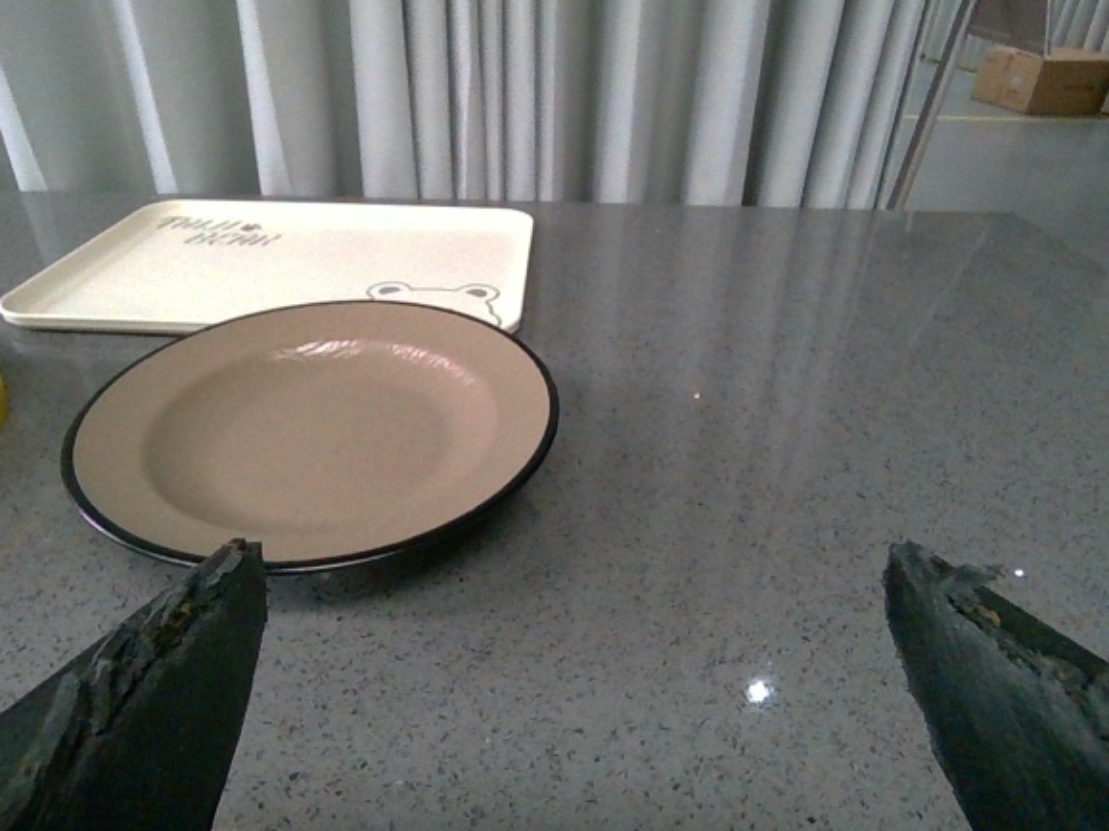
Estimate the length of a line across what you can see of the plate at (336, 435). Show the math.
True size ≈ 21.4 cm
Edges: (64, 465), (557, 410)
Apparent size = √((557 − 64)² + (465 − 410)²) = 496 px
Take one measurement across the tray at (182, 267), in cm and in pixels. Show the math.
True size ≈ 37.3 cm
Edges: (53, 264), (526, 274)
Apparent size = √((526 − 53)² + (274 − 264)²) = 473 px
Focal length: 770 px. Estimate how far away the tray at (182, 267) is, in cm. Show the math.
Depth = focal length × true size ÷ apparent size = 770 × 37.3 ÷ 473 = 60.7 cm
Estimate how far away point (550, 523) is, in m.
0.356
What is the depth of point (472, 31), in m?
0.697
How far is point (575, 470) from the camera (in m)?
0.391
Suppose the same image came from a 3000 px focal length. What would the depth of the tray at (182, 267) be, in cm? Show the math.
Depth = focal length × true size ÷ apparent size = 3000 × 37.3 ÷ 473 = 236.6 cm
